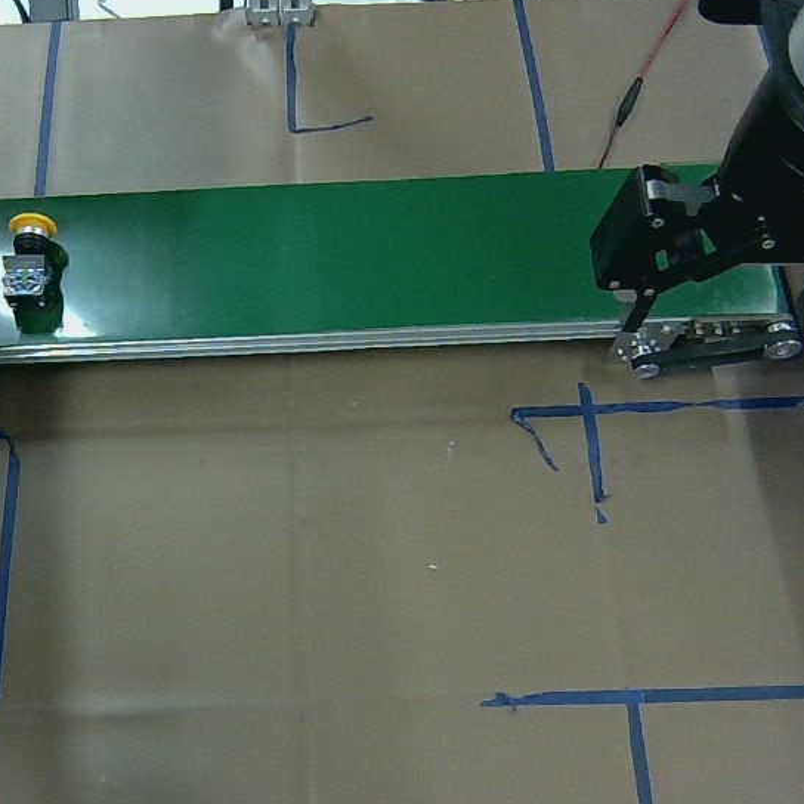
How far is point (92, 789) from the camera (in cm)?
77.2
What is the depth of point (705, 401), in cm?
87.0
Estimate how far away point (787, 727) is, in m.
0.764
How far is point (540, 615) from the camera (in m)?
0.805
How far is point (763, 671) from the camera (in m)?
0.778
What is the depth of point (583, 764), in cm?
76.0
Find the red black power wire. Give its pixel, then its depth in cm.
(628, 102), 100.3 cm
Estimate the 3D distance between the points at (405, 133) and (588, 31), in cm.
22.7
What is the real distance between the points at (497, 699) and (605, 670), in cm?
8.6
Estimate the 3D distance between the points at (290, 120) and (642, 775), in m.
0.673
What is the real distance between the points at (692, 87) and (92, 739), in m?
0.820
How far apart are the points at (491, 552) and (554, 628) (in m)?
0.077
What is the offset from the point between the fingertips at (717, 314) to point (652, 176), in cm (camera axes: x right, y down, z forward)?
-6.6, -4.8, -8.9
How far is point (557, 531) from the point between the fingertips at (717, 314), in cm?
33.0
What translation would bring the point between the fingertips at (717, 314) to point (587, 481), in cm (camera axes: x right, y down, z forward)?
2.8, 9.9, 31.6
